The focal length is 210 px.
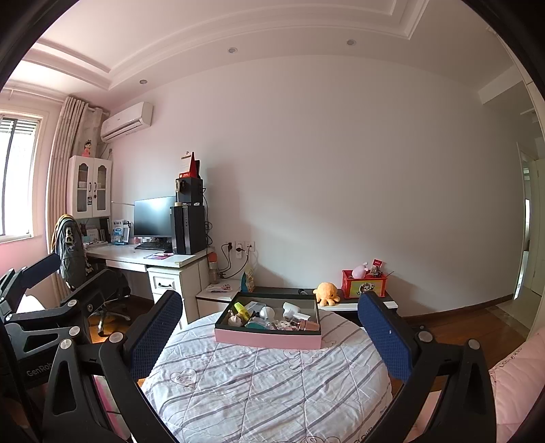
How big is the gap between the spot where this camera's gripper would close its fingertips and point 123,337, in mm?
90

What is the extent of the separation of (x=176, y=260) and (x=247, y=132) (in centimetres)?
120.2

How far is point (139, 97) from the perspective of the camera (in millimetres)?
1854

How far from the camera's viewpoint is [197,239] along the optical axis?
159.2 centimetres

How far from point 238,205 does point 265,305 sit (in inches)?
45.42

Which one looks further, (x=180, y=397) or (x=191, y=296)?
(x=191, y=296)

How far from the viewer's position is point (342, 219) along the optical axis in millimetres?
1606

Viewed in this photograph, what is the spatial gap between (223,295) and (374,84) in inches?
89.98

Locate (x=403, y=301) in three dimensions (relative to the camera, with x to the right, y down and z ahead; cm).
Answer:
(122.9, 61.6, 155.9)

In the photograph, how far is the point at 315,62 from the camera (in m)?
1.491

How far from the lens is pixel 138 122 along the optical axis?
5.666ft

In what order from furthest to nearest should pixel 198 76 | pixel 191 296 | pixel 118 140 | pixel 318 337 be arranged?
pixel 118 140 > pixel 198 76 > pixel 191 296 > pixel 318 337

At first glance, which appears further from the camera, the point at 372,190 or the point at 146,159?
the point at 146,159

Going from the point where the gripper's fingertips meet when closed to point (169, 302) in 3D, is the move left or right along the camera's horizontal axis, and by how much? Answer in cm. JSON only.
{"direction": "left", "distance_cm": 5.1}

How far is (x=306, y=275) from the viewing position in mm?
1694

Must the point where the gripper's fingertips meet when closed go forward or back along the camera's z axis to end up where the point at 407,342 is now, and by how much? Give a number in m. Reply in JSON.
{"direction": "back", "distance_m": 0.065}

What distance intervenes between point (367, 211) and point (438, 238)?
795 millimetres

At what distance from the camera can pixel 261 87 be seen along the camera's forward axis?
1611mm

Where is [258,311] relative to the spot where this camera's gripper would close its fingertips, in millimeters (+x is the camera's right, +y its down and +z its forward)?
(-33, 213, 515)

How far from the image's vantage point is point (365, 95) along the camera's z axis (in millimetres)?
1458

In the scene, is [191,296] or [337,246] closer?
[191,296]

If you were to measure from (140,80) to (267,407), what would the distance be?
9.165 feet

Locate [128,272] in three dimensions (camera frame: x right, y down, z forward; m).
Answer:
(-1.680, 0.467, 2.085)

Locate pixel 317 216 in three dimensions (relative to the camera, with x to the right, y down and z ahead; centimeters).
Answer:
(39.4, -13.2, 163.9)

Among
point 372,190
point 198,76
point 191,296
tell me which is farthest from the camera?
point 198,76

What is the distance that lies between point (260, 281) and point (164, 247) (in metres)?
0.891

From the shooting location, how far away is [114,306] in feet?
5.210
